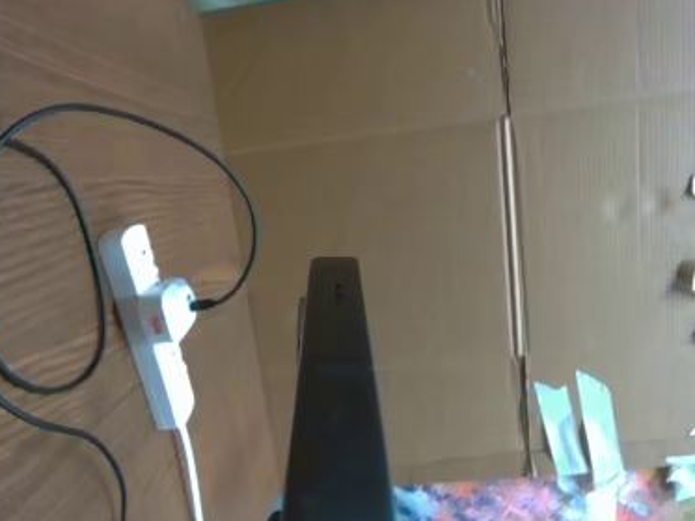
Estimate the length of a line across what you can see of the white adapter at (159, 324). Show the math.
Actual size ≈ 6.5 cm
Opposite edges: (127, 335), (195, 313)
Size in pixels = √((195 − 127)² + (335 − 313)²) = 71 px
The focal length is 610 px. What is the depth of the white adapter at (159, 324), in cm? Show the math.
Distance from the camera = focal length × actual size ÷ size in pixels = 610 × 6.5 ÷ 71 = 55.8 cm
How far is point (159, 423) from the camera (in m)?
0.615
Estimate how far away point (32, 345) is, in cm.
42.7
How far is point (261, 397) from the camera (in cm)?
104.3
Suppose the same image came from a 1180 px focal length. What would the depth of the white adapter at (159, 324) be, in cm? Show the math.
Distance from the camera = focal length × actual size ÷ size in pixels = 1180 × 6.5 ÷ 71 = 108.0 cm
